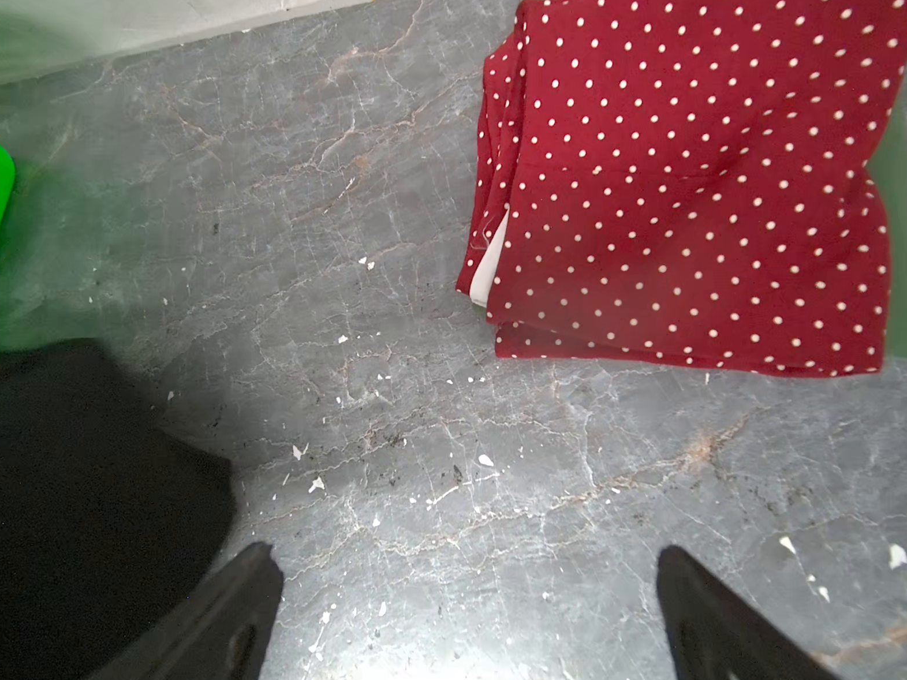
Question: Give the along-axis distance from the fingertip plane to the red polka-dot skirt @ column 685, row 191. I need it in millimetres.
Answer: The approach-axis offset between the TCP and the red polka-dot skirt @ column 685, row 191 is 136 mm.

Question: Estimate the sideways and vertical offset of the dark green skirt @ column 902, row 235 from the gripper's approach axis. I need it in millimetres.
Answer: The in-plane displacement from the gripper axis to the dark green skirt @ column 902, row 235 amounts to 237 mm to the right and 41 mm up.

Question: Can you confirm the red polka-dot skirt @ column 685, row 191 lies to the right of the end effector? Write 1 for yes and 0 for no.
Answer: 1

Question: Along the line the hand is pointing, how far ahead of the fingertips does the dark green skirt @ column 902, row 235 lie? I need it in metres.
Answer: The forward distance from the fingertips along the approach axis to the dark green skirt @ column 902, row 235 is 0.156 m.

